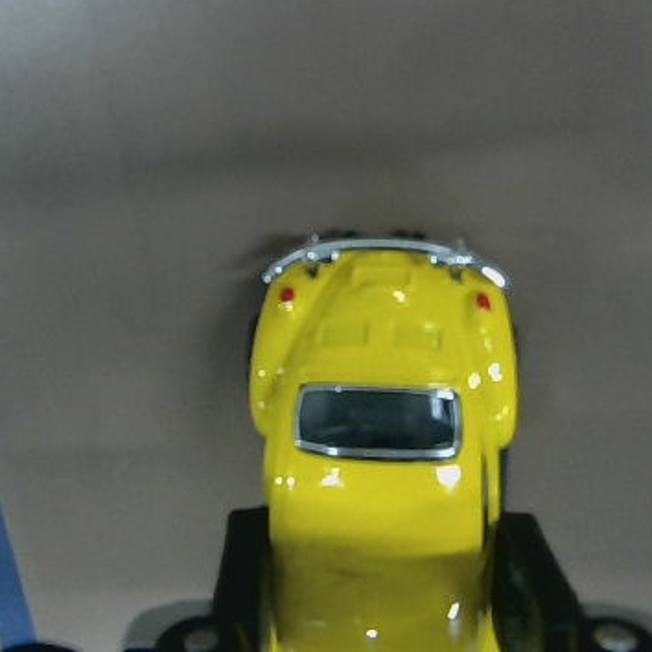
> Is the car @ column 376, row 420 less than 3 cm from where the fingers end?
no
